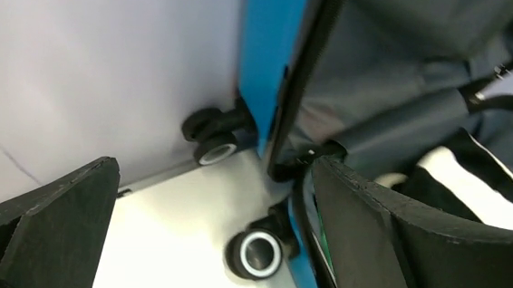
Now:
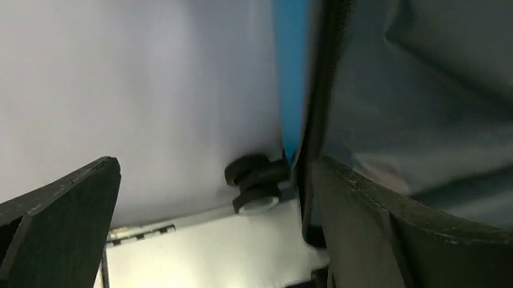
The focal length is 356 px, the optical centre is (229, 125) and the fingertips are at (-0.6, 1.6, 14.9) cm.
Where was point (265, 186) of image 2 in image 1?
[222, 134]
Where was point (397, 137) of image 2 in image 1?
[333, 80]
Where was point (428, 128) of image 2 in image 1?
[356, 69]
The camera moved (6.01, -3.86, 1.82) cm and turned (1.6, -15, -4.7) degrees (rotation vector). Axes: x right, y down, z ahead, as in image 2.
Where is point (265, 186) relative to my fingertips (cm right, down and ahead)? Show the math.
Same point in image 1: (222, 134)
Lens distortion: small
Without the rotation = (222, 134) rotated by (-1.6, 15, 4.7) degrees = (316, 148)
Parallax in x = 316 − 265 = 51 px
Pixels from centre = 316 − 229 = 87 px
Depth = (focal length × move right − pixels from centre × move ahead) / parallax = (356 × 6.01 − 87 × 1.82) / 51 = (2139.56 − 158.34) / 51 = 1981.22 / 51 = 38.8 cm
Right of the camera = (x − centre x) × depth / focal length = (265 − 229) × 38.8 / 356 = 3.9 cm
Down from the camera = (y − centre y) × depth / focal length = (186 − 125) × 38.8 / 356 = 6.6 cm
Offset = (right, down, depth) − fingertips = (3.9, 6.6, 38.8) − (-0.6, 1.6, 14.9) = (4.5, 5.0, 23.9) cm
Is that point where the fingertips would close? no
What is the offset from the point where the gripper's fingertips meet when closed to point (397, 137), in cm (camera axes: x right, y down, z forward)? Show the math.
Same point in image 1: (333, 80)
Lens distortion: small
Without the rotation = (333, 80) rotated by (-1.6, 15, 4.7) degrees = (448, 99)
Parallax in x = 448 − 397 = 51 px
Pixels from centre = 448 − 229 = 219 px
Depth = (focal length × move right − pixels from centre × move ahead) / parallax = (356 × 6.01 − 219 × 1.82) / 51 = (2139.56 − 398.58) / 51 = 1740.98 / 51 = 34.1 cm
Right of the camera ≈ 16.3 cm
Down from the camera ≈ 1.1 cm
Offset = (right, down, depth) − fingertips = (16.3, 1.1, 34.1) − (-0.6, 1.6, 14.9) = (16.9, -0.5, 19.2) cm
Is that point where the fingertips would close? no
